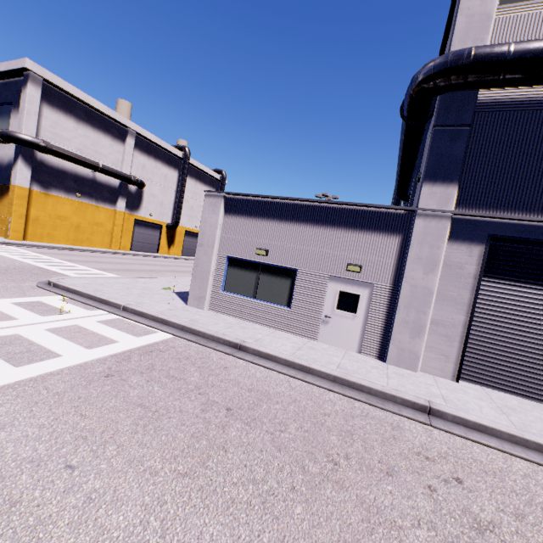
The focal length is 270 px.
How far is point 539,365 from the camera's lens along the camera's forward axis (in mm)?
7570

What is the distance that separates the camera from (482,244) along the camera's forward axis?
7875 mm

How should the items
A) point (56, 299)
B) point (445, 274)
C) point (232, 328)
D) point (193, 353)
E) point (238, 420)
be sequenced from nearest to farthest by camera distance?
1. point (238, 420)
2. point (193, 353)
3. point (445, 274)
4. point (232, 328)
5. point (56, 299)

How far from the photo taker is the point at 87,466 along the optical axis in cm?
341

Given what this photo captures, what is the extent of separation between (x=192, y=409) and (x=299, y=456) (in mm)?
2051

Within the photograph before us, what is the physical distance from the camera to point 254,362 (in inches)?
293

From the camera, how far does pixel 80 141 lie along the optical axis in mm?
28875

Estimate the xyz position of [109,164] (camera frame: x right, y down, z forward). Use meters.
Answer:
(-19.16, -12.72, 32.19)

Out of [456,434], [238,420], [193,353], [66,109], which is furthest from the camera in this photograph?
[66,109]

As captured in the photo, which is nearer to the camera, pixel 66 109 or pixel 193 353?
pixel 193 353

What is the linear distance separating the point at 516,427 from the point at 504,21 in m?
10.8

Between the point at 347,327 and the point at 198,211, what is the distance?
4358cm

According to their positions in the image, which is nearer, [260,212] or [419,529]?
[419,529]

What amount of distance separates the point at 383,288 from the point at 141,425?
758 cm

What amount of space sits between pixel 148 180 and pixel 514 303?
1593 inches

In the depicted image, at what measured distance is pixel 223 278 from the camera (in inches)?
444

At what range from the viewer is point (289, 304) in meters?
10.2

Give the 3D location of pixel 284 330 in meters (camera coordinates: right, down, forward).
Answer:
(0.49, 2.21, 10.17)

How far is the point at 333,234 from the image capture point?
9.52 meters

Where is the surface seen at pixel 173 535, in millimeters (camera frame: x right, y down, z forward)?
(-1005, 2709, 2783)

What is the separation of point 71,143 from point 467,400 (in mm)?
37270

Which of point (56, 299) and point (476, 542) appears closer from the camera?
point (476, 542)

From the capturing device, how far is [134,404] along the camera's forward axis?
4.79 m
